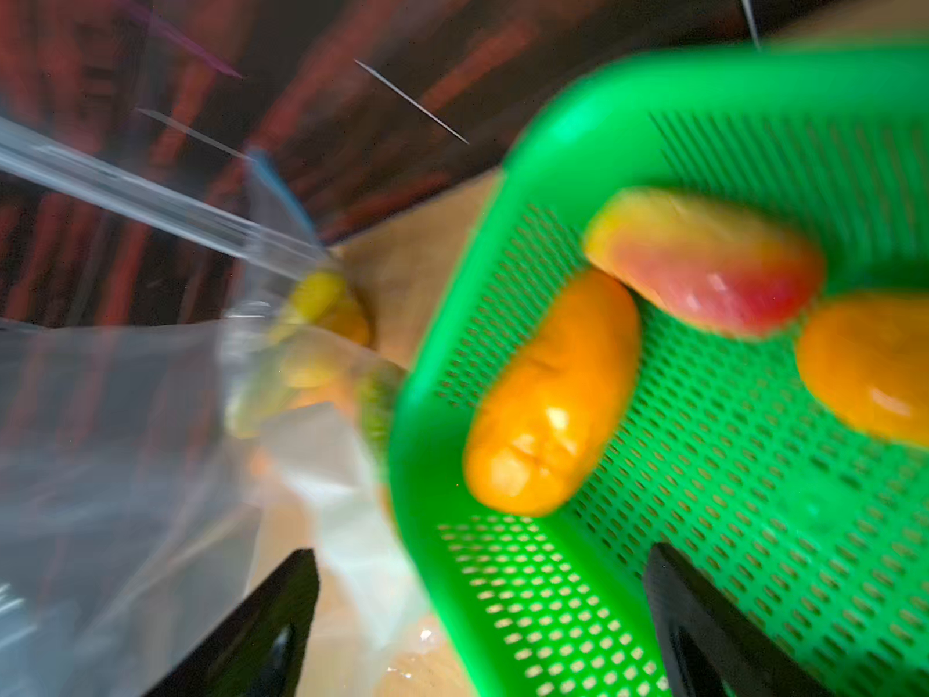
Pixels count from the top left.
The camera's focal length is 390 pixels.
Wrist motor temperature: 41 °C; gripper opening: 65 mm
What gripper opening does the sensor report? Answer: The sensor reports a gripper opening of 65 mm.
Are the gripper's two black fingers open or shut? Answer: Open
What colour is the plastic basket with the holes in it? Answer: The basket is green.
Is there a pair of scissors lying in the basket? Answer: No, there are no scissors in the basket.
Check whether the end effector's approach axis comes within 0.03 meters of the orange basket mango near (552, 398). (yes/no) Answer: no
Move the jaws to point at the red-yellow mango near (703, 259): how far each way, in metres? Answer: The offset is 0.107 meters right and 0.040 meters up.
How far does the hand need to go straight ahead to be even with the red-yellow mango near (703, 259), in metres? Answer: Close to 0.118 meters.
